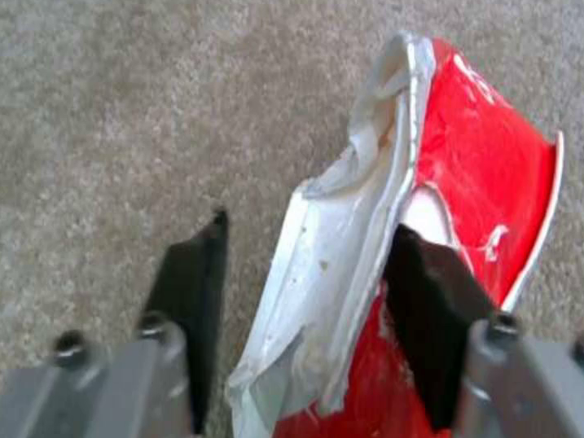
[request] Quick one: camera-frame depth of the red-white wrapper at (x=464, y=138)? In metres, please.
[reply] About 0.133m.
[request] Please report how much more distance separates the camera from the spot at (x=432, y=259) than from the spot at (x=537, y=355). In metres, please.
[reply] About 0.029m.
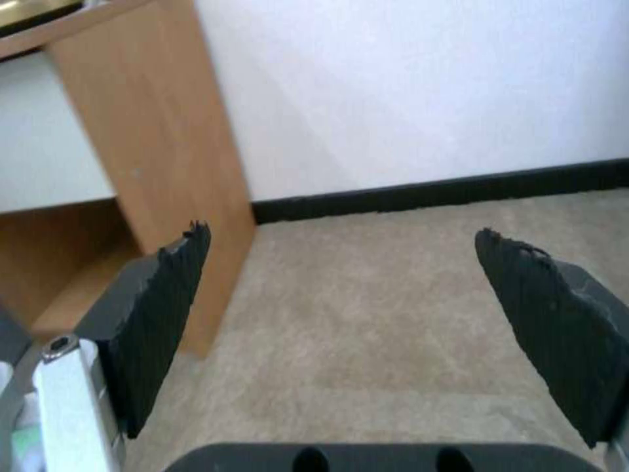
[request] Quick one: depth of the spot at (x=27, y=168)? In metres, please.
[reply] About 0.443m.
